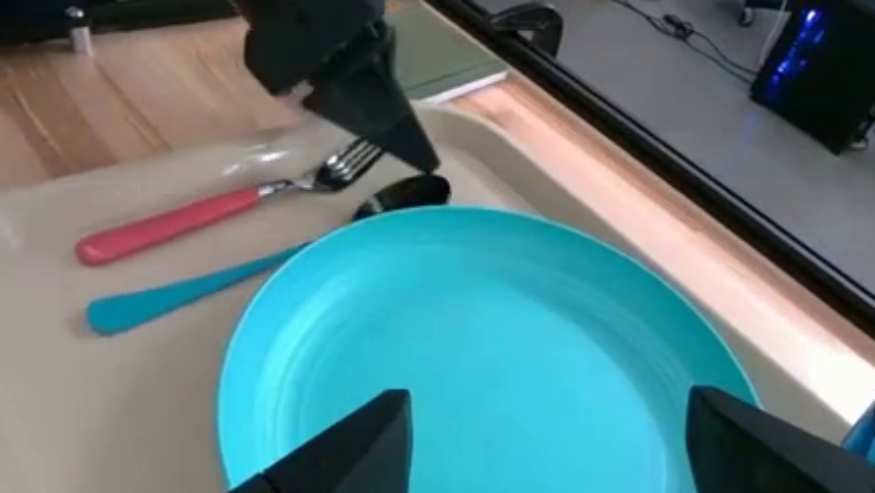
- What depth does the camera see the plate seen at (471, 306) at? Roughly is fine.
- 364 mm.
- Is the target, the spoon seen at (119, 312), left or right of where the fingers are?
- Left.
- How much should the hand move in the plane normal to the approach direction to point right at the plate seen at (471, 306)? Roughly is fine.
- 24 mm left, 74 mm down.
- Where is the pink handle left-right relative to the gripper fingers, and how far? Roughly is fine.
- 203 mm left.
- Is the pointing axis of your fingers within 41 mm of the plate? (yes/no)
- No.
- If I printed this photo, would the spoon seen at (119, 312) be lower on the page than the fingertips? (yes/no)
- No.
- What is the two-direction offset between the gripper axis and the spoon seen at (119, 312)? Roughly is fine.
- 189 mm left, 58 mm down.
